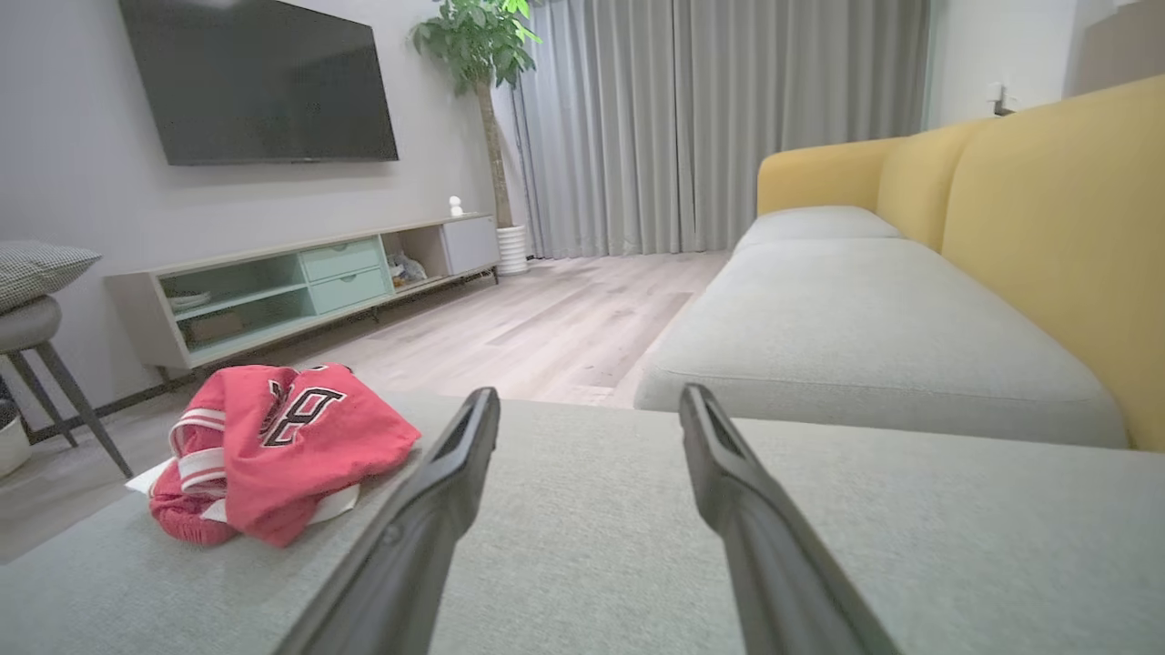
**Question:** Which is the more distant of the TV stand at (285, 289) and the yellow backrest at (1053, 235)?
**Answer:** The TV stand sits farther back.

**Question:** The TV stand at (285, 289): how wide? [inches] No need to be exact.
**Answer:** Best guess: 15in.

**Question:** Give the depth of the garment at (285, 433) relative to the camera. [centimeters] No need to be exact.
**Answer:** Close to 34cm.

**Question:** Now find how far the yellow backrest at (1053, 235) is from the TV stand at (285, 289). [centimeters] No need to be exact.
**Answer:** I get 239cm.

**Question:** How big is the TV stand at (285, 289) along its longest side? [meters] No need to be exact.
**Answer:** Somewhere around 1.90m.

